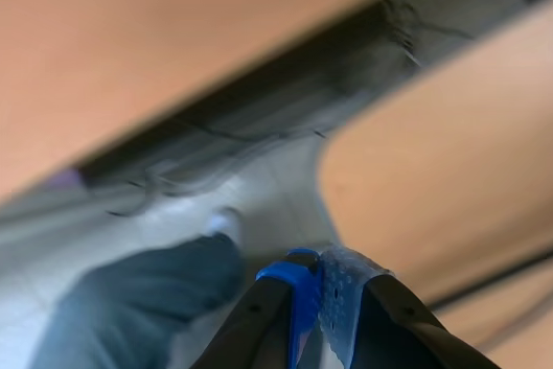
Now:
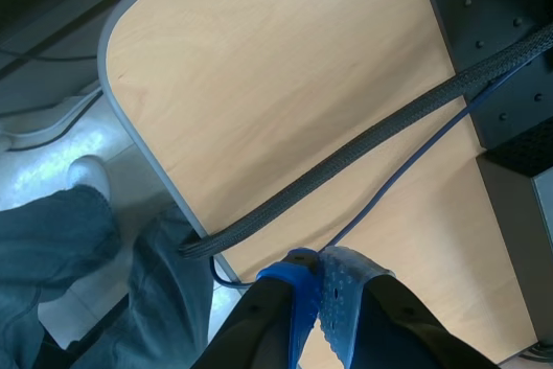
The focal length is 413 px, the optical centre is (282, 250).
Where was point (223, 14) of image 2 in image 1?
[426, 134]
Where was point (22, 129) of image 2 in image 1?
[179, 178]
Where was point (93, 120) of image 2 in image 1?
[240, 179]
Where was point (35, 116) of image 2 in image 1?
[193, 170]
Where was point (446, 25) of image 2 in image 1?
out of view
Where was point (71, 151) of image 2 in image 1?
[215, 202]
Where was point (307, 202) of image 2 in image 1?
[470, 301]
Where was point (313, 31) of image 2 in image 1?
[504, 156]
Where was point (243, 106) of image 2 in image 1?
[427, 209]
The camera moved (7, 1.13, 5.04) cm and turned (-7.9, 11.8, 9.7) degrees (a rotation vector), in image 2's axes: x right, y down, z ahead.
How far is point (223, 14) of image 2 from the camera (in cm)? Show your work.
Match in image 1: (426, 134)
Lens distortion: small
Corrected for the turn = (426, 134) rotated by (7.9, -11.8, -9.7) degrees = (315, 60)
Parallax in x = 315 − 223 = 92 px
Pixels from centre = 315 − 282 = 33 px
Depth = (focal length × move right − pixels from centre × move ahead) ÷ parallax = (413 × 7 − 33 × 5.04) ÷ 92 = (2891 − 166.32) ÷ 92 = 2724.68 ÷ 92 = 29.6 cm
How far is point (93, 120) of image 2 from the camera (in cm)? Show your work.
Match in image 1: (240, 179)
Lens distortion: small
Corrected for the turn = (240, 179) rotated by (7.9, -11.8, -9.7) degrees = (131, 130)
Parallax in x = 131 − 93 = 38 px
Pixels from centre = 131 − 282 = -151 px
Depth = (focal length × move right − pixels from centre × move ahead) ÷ parallax = (413 × 7 − (-151) × 5.04) ÷ 38 = (2891 − (-761.04)) ÷ 38 = 3652.04 ÷ 38 = 96.1 cm
